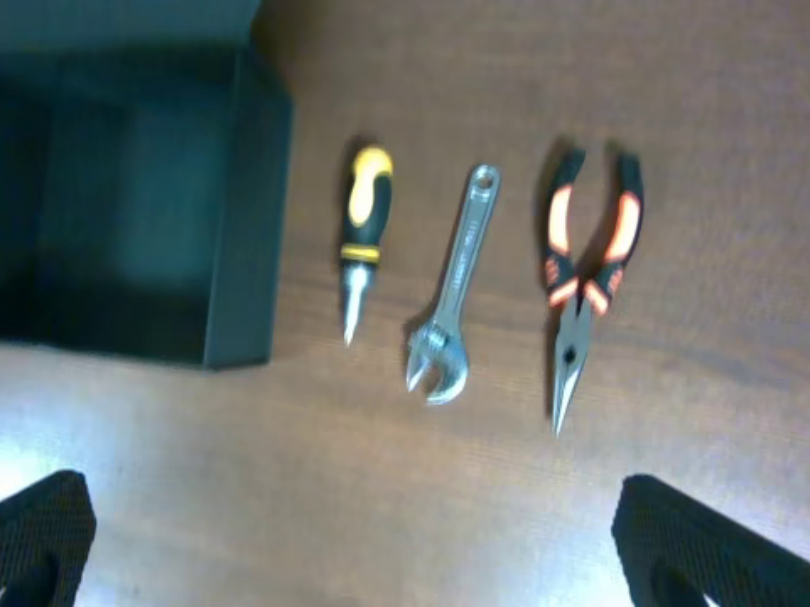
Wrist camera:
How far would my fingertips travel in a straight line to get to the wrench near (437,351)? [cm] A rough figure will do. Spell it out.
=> twenty-five centimetres
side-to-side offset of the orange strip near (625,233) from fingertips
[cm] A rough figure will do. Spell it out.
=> right: fifteen centimetres
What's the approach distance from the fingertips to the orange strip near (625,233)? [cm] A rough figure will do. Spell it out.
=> twenty-three centimetres
